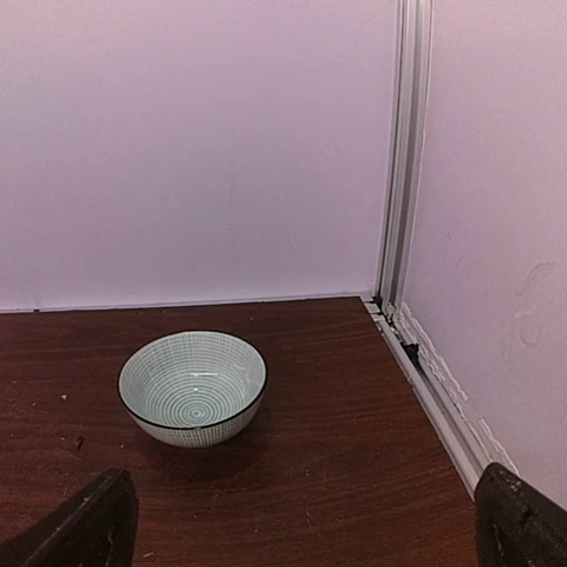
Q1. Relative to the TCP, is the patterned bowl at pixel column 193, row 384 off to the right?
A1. no

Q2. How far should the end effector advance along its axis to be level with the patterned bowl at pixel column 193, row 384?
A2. 19.0cm

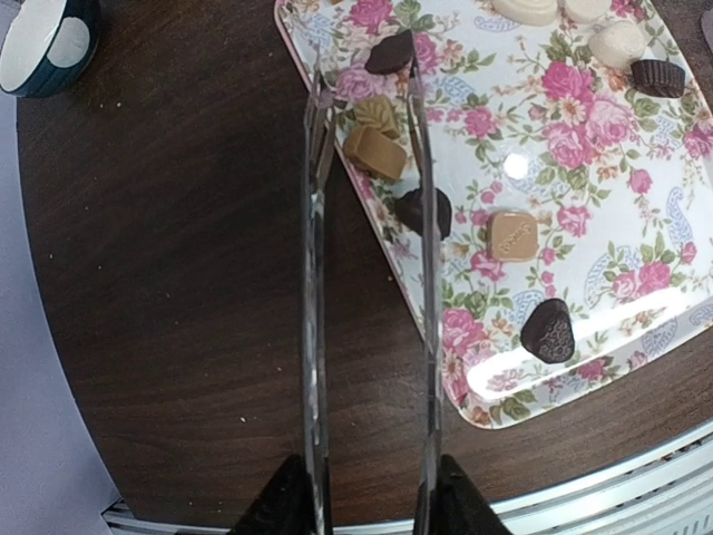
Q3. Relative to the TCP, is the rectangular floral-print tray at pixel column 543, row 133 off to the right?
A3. yes

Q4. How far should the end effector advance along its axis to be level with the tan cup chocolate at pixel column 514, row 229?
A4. 11.0cm

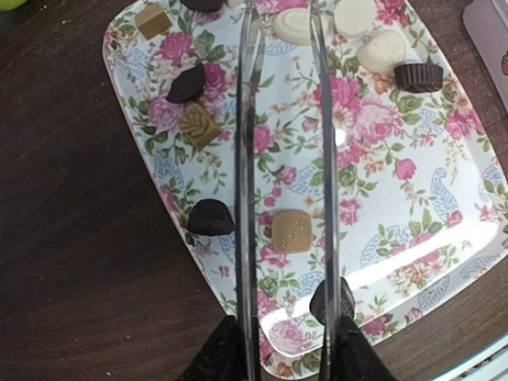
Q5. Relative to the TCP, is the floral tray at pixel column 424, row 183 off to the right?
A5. yes

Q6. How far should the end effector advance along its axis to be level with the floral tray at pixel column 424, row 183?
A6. 11.4cm

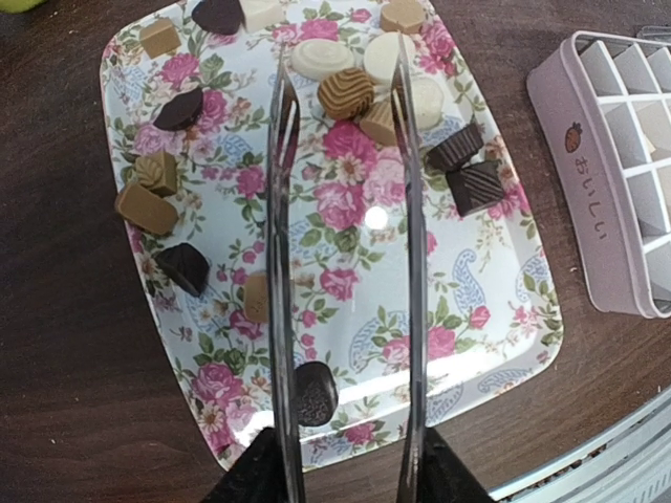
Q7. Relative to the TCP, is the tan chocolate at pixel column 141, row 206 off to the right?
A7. no

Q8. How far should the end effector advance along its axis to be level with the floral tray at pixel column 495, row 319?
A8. 9.9cm

